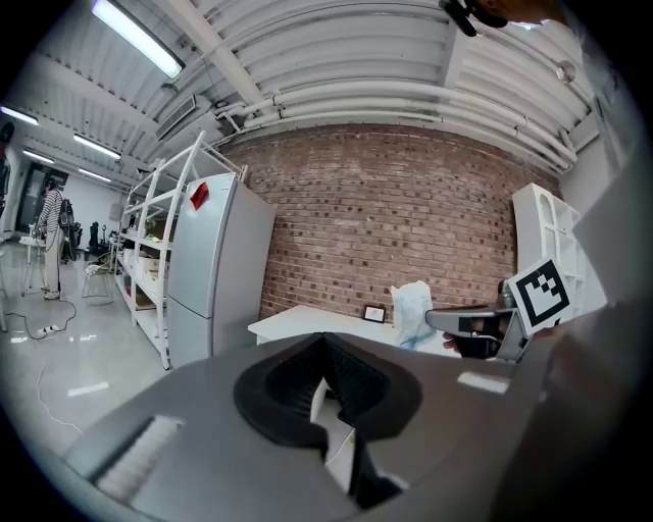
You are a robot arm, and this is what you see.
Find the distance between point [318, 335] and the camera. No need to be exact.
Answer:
Roughly 0.10 m.
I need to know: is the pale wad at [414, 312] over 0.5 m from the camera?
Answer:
no
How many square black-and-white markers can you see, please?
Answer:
One marker
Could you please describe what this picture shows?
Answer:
A wide-angle view from a gripper shows a workshop-like room with a brick wall, a refrigerator, white shelving, a white table and another gripper carrying a black-and-white marker.
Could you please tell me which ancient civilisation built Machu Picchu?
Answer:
Machu Picchu was built by the Inca civilisation.
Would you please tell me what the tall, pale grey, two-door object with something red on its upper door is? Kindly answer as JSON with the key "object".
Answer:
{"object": "refrigerator"}
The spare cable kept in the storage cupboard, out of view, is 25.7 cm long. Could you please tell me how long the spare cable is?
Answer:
The spare cable is 25.7 cm long.
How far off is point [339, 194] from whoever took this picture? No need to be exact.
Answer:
1.22 m from the camera.
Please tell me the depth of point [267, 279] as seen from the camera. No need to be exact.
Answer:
Approximately 1.30 m.
